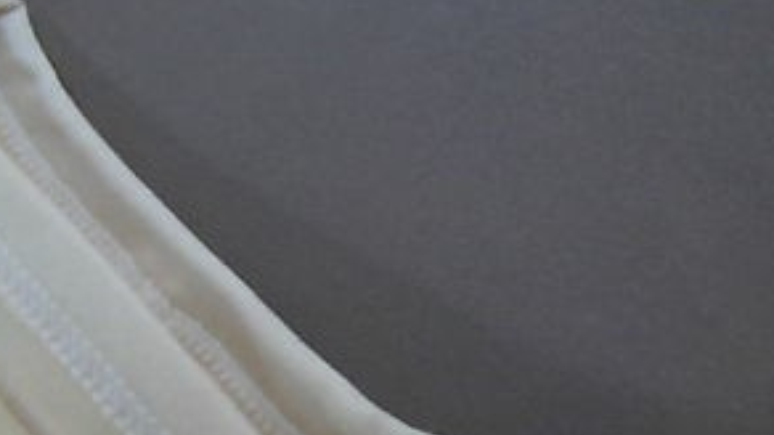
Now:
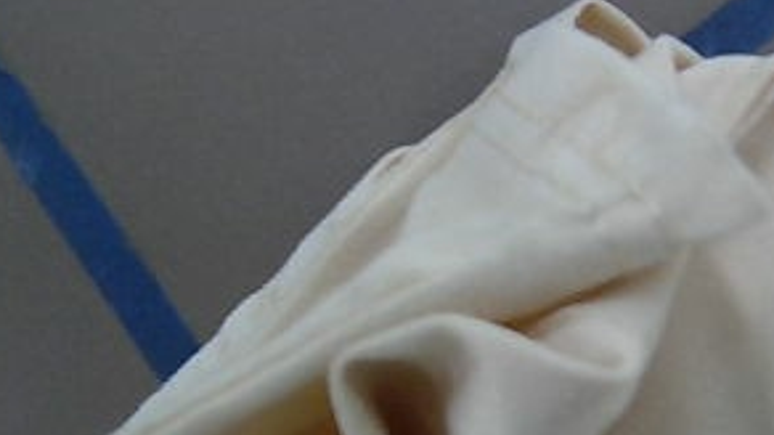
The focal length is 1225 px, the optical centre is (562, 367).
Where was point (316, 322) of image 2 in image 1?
out of view
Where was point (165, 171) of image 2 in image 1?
out of view
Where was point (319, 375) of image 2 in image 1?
out of view
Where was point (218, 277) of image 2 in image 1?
out of view
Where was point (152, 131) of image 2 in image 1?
out of view
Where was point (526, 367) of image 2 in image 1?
out of view
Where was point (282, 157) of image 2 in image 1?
out of view
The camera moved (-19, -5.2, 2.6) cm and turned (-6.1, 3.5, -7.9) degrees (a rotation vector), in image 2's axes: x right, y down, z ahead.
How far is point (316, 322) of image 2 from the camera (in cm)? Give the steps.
Match in image 1: out of view, so can't triangulate
Estimated depth: about 18.4 cm
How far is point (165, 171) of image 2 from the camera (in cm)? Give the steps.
Match in image 1: out of view, so can't triangulate
Estimated depth: about 22.9 cm
